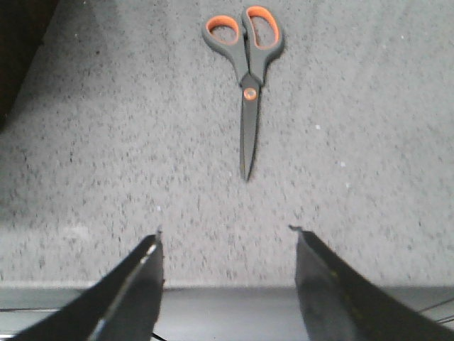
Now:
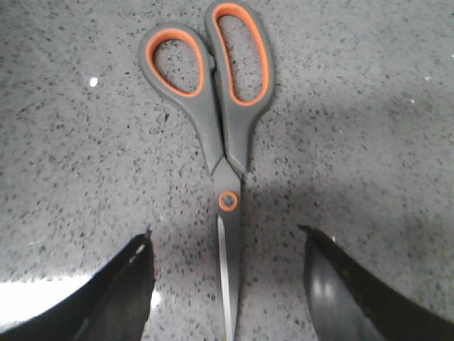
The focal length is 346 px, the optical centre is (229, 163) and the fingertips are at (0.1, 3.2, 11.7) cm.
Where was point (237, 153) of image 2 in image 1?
[257, 71]
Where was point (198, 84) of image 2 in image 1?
[235, 38]
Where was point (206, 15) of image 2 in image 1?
[242, 12]
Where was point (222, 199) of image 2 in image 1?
[246, 91]
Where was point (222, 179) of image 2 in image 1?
[247, 84]
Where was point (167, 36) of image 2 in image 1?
[219, 22]
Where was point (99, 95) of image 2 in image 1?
[176, 48]
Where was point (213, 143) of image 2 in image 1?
[242, 66]
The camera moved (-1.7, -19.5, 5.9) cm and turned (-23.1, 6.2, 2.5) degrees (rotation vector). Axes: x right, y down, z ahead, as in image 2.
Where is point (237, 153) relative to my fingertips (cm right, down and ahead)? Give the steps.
In image 1: (257, 71)
Lens distortion: small
With the camera's turn undone = (257, 71) rotated by (23.1, -6.2, -2.5) degrees = (213, -107)
Parallax in y = -107 - 153 = -260 px
Pixels from centre = -107 - 163 = -270 px
Depth = (focal length * move down - pixels from centre * move ahead) / parallax = (346 * (-19.5) - (-270) * 5.9) / (-260) = (-6747 - (-1593)) / (-260) = -5154 / (-260) = 19.8 cm
Right of the camera = (x - centre x) * depth / focal length = (237 - 229) * 19.8 / 346 = 0.5 cm
Down from the camera = (y - centre y) * depth / focal length = (153 - 163) * 19.8 / 346 = -0.6 cm
From the fingertips = (right, down, depth) - fingertips = (0.5, -0.6, 19.8) - (0.1, 3.2, 11.7) = (0.4, -3.8, 8.1) cm
Between the fingers? no
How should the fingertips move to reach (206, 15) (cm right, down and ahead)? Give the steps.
In image 1: (242, 12)
Lens distortion: small
With the camera's turn undone = (242, 12) rotated by (23.1, -6.2, -2.5) degrees = (189, -205)
Parallax in y = -205 - 15 = -220 px
Pixels from centre = -205 - 163 = -368 px
Depth = (focal length * move down - pixels from centre * move ahead) / parallax = (346 * (-19.5) - (-368) * 5.9) / (-220) = (-6747 - (-2171.2)) / (-220) = -4575.8 / (-220) = 20.8 cm
Right of the camera = (x - centre x) * depth / focal length = (206 - 229) * 20.8 / 346 = -1.4 cm
Down from the camera = (y - centre y) * depth / focal length = (15 - 163) * 20.8 / 346 = -8.9 cm
From the fingertips = (right, down, depth) - fingertips = (-1.4, -8.9, 20.8) - (0.1, 3.2, 11.7) = (-1.5, -12.1, 9.1) cm
Between the fingers? no
